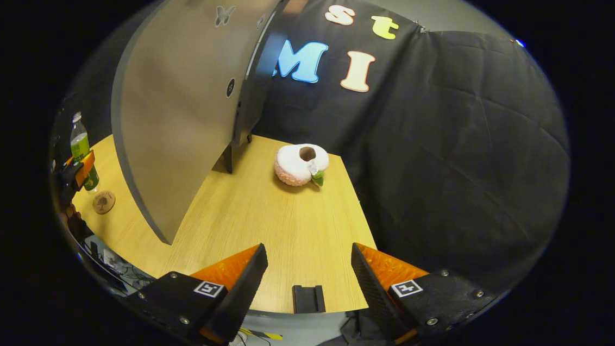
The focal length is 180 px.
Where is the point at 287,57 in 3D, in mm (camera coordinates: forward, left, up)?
(639, 95, 613)

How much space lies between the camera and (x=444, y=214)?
0.467 m

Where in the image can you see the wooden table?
(276, 230)

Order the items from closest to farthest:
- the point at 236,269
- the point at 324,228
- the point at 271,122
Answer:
1. the point at 236,269
2. the point at 324,228
3. the point at 271,122

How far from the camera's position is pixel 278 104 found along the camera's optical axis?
726mm

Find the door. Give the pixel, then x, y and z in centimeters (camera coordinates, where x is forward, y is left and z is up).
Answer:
(178, 111), at (12.2, 12.4, 6.6)

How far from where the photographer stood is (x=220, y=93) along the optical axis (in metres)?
0.218

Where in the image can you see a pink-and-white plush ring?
[300,164]

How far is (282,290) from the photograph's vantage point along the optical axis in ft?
0.745

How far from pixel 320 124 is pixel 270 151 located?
0.314m

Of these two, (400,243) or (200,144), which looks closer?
(200,144)

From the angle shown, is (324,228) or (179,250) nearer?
(179,250)

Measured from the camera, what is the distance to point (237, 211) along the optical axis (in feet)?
1.144

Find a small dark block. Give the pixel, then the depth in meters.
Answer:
[308, 299], 0.213 meters

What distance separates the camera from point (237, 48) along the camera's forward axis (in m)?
0.189

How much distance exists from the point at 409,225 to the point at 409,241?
0.260 feet

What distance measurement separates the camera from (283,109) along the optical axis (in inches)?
29.17

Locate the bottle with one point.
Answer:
[79, 149]

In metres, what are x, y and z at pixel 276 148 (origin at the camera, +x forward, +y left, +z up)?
(0.646, 0.117, 0.105)

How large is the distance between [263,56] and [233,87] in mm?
139

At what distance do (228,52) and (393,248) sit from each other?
2.880 ft

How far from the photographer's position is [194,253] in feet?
0.736

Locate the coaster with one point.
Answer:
(103, 202)
